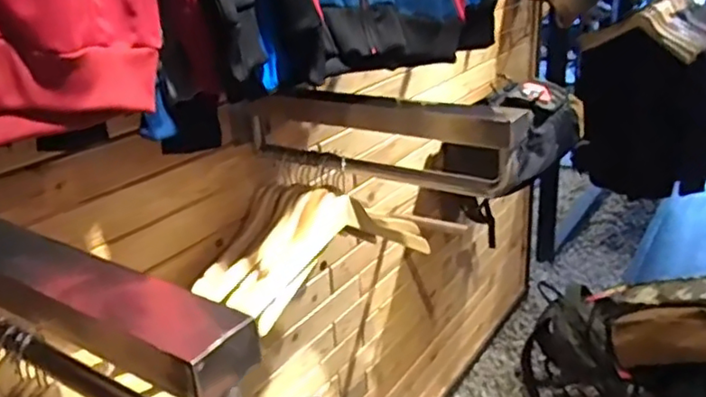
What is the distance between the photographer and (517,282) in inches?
96.39

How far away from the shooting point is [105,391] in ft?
1.73

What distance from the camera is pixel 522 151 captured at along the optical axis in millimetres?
1564

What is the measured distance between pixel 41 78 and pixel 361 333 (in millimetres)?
1127

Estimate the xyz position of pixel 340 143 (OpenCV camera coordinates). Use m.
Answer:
(-0.026, -0.116, 1.332)

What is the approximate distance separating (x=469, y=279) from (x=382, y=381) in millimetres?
578

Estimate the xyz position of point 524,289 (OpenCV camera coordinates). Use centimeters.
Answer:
(69.7, 36.8, 254.1)

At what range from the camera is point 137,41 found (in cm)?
61.4

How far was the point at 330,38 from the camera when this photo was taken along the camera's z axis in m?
0.83

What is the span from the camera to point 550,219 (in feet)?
9.21

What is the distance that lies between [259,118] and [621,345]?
1311mm

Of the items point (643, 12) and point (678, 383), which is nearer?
point (678, 383)

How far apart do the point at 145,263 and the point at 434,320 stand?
1111mm

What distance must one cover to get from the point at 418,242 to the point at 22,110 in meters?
0.75

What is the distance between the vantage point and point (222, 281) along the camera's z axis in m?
1.00

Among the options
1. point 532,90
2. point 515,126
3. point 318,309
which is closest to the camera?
point 515,126

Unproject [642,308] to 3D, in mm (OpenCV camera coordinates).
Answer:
(824, 312, 1786)

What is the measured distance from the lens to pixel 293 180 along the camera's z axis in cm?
108.5

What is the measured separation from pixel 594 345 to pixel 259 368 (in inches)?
43.18

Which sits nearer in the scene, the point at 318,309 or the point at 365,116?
the point at 365,116

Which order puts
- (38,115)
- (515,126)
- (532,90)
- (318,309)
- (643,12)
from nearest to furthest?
1. (38,115)
2. (515,126)
3. (318,309)
4. (532,90)
5. (643,12)

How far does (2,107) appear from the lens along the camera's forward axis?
22.05 inches

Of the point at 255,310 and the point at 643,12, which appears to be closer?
the point at 255,310
